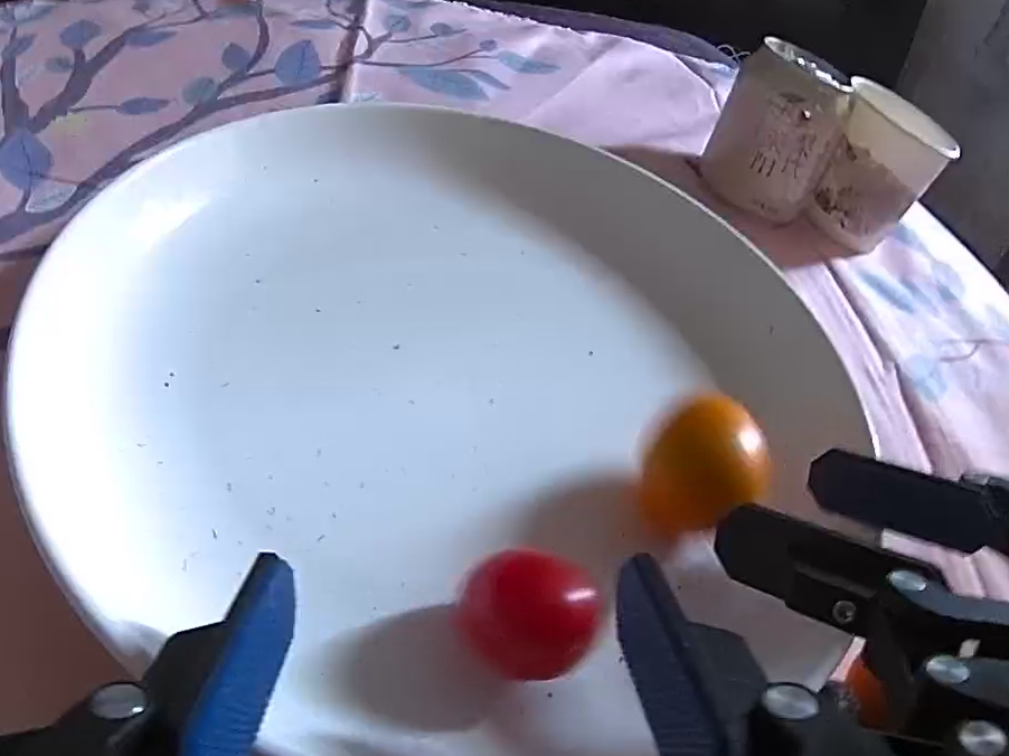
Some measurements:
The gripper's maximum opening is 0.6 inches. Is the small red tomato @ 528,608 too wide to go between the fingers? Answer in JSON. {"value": true}
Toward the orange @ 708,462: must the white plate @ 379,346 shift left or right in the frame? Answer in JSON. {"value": "right"}
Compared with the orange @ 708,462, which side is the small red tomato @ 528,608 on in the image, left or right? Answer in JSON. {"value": "left"}
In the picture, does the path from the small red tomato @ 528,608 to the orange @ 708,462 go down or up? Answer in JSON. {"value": "up"}
